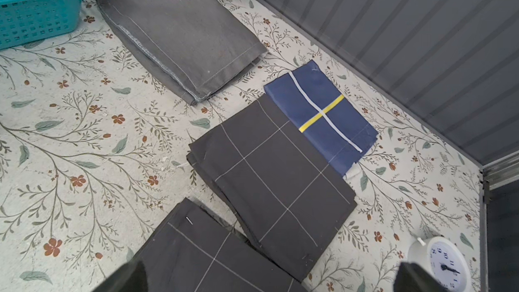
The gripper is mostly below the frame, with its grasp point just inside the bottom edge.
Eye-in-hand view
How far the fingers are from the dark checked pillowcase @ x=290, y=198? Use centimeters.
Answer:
33.6 centimeters.
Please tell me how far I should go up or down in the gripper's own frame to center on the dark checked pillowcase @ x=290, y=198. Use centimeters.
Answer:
Down: 20.3 centimeters.
